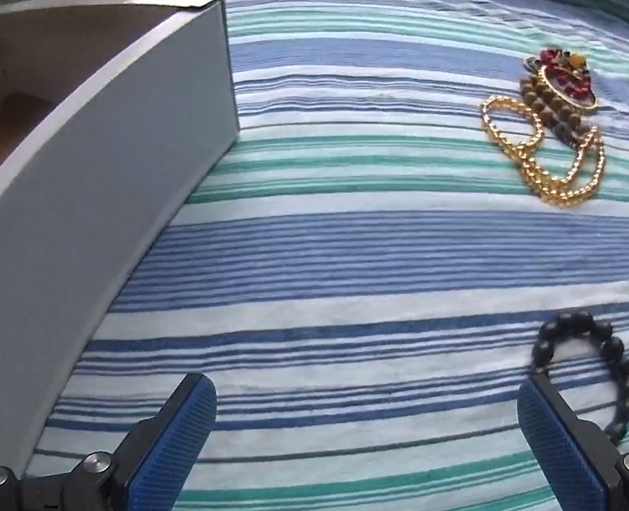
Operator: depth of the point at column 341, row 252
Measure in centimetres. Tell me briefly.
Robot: Approximately 21 cm.
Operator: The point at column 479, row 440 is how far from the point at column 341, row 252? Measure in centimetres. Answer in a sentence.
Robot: That's roughly 12 cm.
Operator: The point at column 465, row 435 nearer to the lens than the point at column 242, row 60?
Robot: Yes
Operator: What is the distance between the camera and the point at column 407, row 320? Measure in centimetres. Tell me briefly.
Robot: Close to 19 cm.
